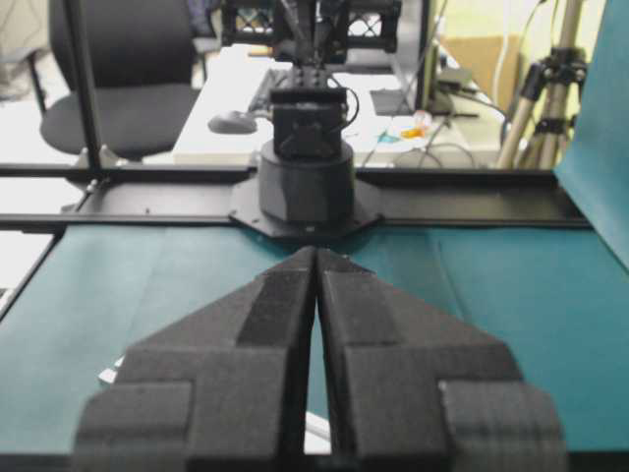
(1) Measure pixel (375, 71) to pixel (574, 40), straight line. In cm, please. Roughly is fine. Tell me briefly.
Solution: ~66 cm
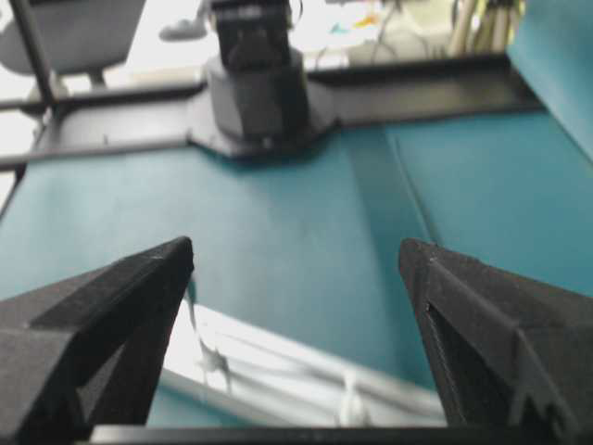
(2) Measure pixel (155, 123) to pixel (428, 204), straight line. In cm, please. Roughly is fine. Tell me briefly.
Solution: ~40 cm
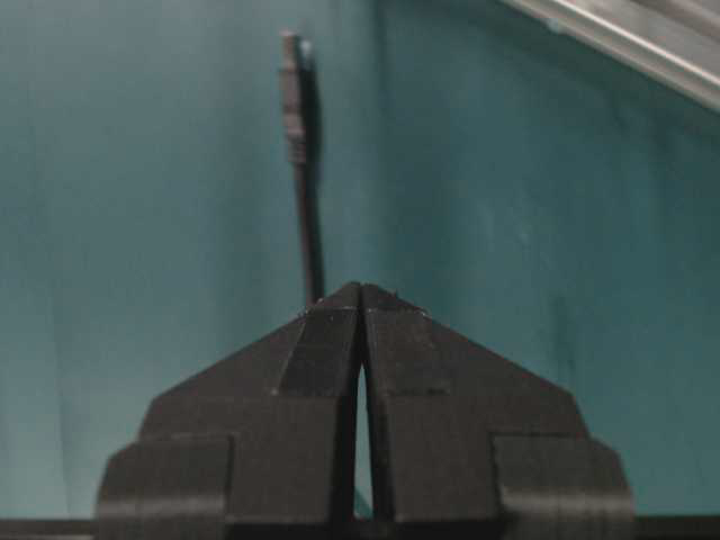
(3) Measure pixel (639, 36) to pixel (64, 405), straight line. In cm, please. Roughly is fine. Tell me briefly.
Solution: ~26 cm
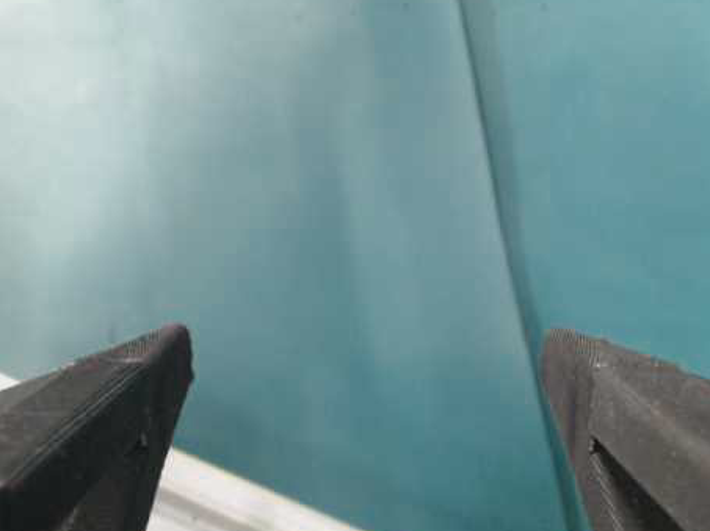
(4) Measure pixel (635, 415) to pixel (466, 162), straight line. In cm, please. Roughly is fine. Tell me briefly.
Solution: ~25 cm
